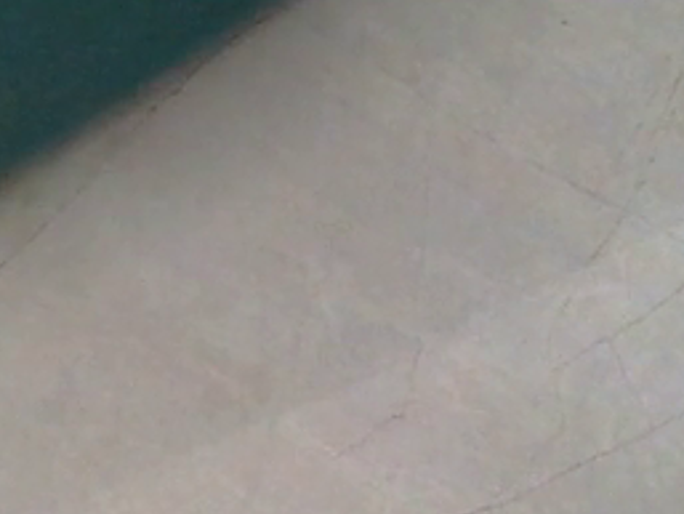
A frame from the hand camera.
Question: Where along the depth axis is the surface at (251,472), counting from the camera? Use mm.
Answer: 165 mm

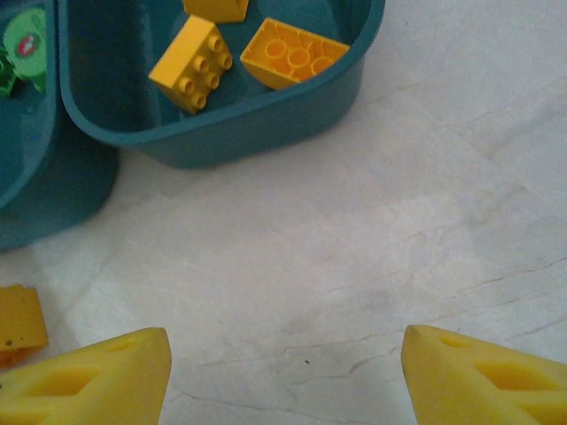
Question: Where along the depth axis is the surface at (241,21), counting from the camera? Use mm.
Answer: 243 mm

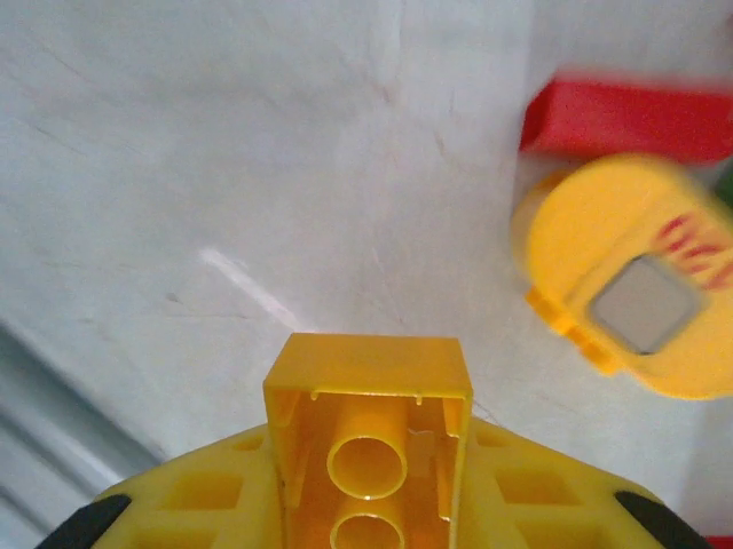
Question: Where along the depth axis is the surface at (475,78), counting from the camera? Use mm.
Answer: 129 mm

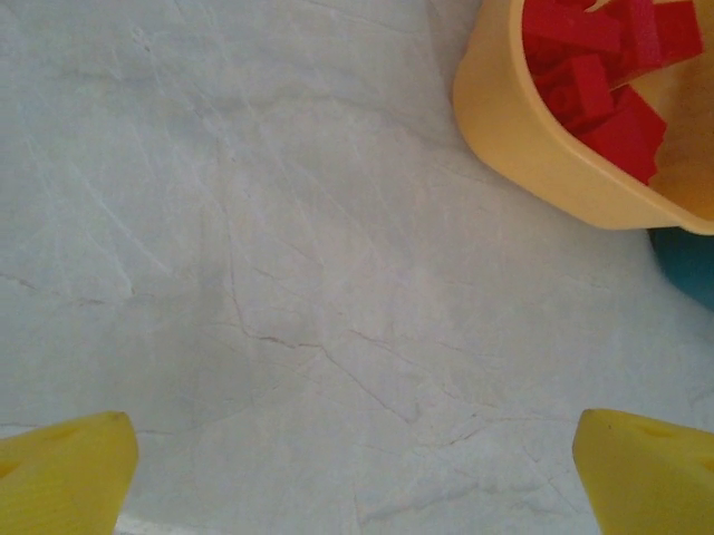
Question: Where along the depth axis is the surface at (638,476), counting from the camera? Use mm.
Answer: 74 mm

